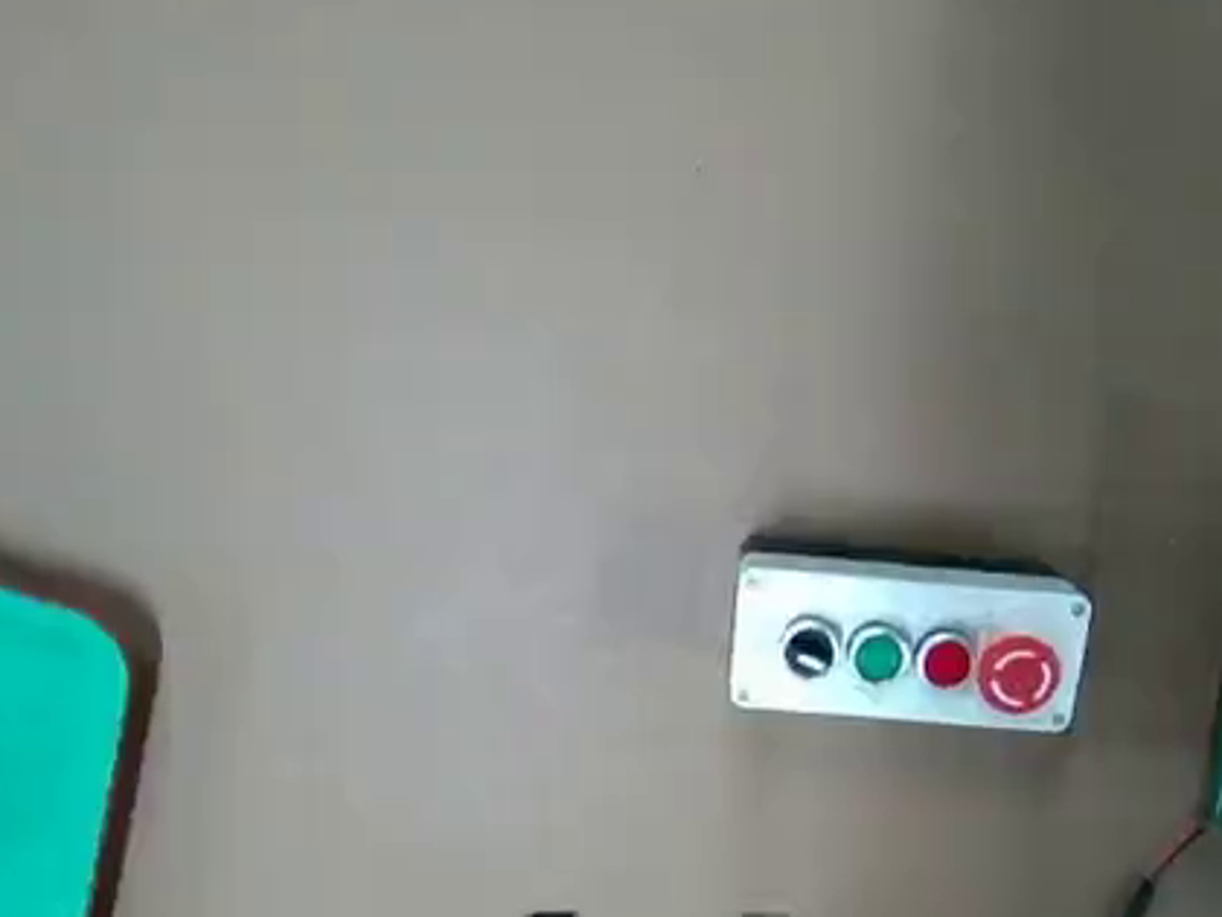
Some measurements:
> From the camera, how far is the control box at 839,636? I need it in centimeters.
54.4 centimeters, roughly.
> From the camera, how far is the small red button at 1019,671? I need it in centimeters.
53.4 centimeters, roughly.
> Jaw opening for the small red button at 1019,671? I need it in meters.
Somewhere near 0.039 meters.
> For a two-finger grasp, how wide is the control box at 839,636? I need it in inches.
About 3.0 inches across.
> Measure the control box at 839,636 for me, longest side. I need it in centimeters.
17.1 centimeters, roughly.
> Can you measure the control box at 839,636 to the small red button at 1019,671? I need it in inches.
3.4 inches or so.
